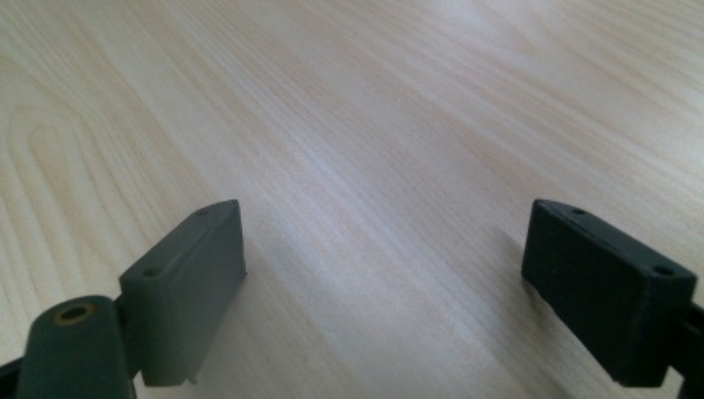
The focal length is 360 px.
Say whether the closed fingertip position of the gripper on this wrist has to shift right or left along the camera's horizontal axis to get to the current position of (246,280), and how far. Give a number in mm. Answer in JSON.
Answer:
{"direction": "left", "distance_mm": 38}

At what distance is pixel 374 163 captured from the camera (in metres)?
0.12

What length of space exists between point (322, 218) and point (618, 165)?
9.9cm

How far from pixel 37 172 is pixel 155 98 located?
0.148ft

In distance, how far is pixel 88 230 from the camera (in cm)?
11.0

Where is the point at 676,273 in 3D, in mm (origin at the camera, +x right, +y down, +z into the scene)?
(48, 11, 53)

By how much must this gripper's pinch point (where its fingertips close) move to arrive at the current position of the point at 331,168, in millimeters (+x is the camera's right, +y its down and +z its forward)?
(-15, -17, 7)

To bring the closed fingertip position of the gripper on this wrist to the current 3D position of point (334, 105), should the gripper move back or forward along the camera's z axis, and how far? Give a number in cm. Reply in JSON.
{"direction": "forward", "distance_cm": 2.0}

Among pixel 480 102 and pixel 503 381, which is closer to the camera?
pixel 503 381

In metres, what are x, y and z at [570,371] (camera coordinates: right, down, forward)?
(0.055, 0.043, 0.090)

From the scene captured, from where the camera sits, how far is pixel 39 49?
149 mm

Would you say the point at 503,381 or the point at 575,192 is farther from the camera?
the point at 575,192

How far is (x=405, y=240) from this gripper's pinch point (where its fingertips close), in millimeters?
11

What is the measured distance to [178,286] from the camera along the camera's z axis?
63mm

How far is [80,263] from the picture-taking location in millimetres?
104

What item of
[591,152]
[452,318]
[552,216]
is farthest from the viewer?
[591,152]

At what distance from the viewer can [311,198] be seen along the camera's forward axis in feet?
0.37

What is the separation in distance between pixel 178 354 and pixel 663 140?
0.518 feet

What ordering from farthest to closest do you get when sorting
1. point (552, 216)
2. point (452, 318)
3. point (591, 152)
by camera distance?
1. point (591, 152)
2. point (452, 318)
3. point (552, 216)

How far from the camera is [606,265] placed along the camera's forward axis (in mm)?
61

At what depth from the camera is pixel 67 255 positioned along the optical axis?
0.347 ft

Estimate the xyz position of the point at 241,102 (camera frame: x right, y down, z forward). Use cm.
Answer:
(-4.1, -3.6, 13.4)

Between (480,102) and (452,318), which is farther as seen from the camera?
(480,102)

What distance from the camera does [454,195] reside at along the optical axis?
0.374 feet

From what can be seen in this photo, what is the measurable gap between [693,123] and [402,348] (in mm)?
130

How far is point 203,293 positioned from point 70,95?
0.12m

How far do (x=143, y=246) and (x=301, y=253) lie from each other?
0.155ft
